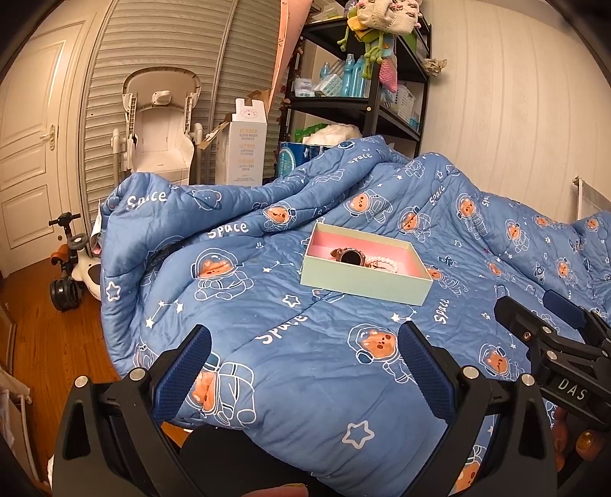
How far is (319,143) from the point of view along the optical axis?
0.860 metres

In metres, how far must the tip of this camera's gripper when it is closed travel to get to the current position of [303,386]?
0.098

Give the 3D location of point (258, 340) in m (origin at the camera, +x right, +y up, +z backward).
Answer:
(-0.048, -0.085, -0.227)

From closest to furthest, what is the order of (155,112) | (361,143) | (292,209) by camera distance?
1. (292,209)
2. (361,143)
3. (155,112)

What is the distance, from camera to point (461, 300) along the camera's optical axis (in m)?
0.358

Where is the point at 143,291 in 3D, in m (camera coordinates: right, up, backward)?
(-0.247, -0.051, -0.293)

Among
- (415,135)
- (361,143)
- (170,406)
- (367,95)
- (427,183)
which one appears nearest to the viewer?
(170,406)

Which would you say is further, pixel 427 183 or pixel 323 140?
pixel 323 140

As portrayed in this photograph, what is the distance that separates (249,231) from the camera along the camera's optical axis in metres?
0.416

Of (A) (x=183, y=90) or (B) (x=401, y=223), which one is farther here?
(A) (x=183, y=90)

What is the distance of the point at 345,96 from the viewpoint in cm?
78.2

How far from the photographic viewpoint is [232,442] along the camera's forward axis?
167mm

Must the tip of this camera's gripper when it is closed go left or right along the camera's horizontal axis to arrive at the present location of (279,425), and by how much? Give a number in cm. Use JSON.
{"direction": "left", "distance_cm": 2.1}

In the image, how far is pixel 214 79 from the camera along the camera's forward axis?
1.142 meters

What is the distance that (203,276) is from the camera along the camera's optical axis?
305mm

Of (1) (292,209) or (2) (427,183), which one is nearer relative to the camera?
(1) (292,209)

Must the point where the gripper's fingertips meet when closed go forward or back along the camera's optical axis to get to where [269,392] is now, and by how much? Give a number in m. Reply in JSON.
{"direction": "forward", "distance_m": 0.048}

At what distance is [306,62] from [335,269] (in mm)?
2215

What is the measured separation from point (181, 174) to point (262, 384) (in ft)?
4.002

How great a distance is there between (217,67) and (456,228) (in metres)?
1.655

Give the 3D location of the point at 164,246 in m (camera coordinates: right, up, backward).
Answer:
(-0.213, 0.016, -0.310)

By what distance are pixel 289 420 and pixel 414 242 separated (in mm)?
505

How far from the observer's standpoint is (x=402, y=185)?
1.703ft

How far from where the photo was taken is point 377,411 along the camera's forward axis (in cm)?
16.6

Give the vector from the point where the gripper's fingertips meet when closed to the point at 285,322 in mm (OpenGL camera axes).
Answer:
(-23, -42, -138)

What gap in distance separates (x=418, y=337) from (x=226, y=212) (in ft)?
1.248

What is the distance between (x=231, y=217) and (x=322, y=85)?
0.880m
